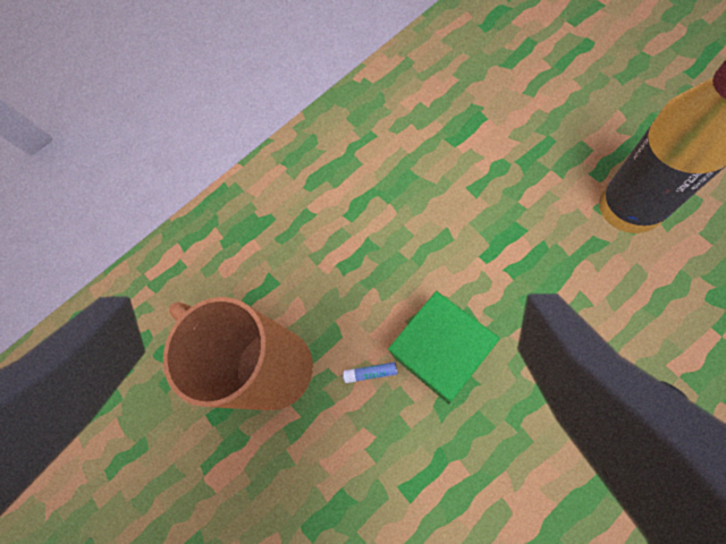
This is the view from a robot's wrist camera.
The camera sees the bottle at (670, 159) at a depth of 27.0 cm.
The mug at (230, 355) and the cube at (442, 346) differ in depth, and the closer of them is the cube.
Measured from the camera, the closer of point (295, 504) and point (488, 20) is point (295, 504).
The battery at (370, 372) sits 34.4 cm from the camera.
